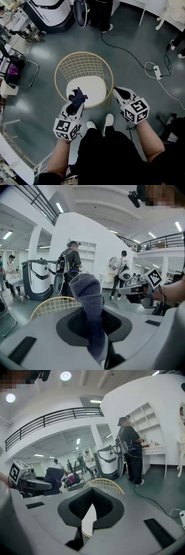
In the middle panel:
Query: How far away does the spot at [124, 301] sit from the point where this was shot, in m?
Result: 1.687 m.
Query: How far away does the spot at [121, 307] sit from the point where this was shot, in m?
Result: 1.379 m.
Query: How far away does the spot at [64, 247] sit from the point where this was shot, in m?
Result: 1.974 m.
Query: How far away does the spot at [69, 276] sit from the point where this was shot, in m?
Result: 1.167 m.
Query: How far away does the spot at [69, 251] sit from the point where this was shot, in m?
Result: 1.103 m.
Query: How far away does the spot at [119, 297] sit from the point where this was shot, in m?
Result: 1.785 m.
